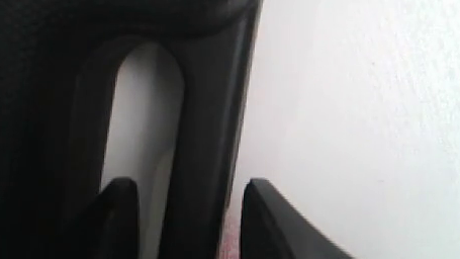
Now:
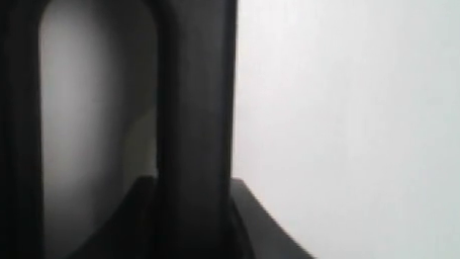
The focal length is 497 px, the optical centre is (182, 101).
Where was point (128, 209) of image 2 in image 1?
on the gripper
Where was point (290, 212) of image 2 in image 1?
out of view
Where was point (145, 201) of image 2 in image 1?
on the gripper
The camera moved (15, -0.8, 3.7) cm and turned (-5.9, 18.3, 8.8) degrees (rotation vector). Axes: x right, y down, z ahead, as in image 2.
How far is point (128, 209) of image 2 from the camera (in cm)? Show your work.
In image 1: it moves with the camera, so can't triangulate
Depth by eye ≈ 9.7 cm
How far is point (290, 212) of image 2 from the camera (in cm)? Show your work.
In image 1: out of view, so can't triangulate
Depth by eye ≈ 14.8 cm
